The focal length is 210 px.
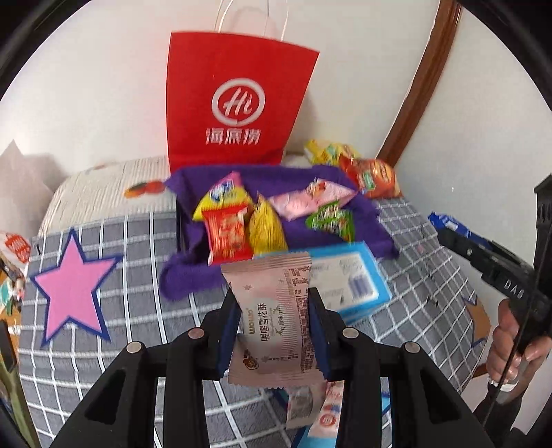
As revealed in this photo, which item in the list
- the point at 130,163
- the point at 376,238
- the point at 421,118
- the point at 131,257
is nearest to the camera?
the point at 131,257

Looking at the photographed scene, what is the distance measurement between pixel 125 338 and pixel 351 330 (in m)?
0.230

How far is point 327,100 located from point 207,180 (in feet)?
1.225

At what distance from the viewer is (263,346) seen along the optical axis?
0.096m

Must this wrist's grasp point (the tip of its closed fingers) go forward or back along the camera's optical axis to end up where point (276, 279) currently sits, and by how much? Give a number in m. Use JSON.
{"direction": "back", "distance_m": 0.019}

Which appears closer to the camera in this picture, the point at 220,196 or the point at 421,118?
the point at 220,196

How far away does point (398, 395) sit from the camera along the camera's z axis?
0.160ft

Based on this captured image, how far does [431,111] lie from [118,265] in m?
0.884

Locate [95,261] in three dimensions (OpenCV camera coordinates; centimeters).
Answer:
(-24.5, 3.2, 21.5)

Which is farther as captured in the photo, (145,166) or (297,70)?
(145,166)

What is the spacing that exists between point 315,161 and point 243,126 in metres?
0.226

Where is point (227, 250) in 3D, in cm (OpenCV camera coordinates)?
(-5.0, 1.4, 23.6)

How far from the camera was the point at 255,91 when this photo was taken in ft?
0.892

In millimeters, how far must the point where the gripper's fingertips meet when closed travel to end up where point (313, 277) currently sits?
96

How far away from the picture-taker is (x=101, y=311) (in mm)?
181

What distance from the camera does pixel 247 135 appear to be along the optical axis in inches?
13.29

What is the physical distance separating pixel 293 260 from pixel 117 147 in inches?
18.07

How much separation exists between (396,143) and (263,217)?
2.108 ft

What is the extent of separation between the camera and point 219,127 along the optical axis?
309 mm

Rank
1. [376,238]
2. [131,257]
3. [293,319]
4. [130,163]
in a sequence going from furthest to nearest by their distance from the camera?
[130,163], [376,238], [131,257], [293,319]

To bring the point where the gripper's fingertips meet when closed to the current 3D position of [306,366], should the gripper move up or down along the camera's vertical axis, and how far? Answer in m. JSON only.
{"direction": "down", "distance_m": 0.034}

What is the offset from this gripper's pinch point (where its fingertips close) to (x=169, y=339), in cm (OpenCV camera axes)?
(-11.0, 7.4, 6.0)

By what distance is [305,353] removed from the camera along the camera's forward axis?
3.80 inches

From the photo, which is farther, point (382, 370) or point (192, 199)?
point (192, 199)

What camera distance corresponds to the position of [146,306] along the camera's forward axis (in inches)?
8.07

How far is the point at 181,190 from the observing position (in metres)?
0.293

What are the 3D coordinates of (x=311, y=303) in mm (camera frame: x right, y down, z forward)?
(19, 33, 101)
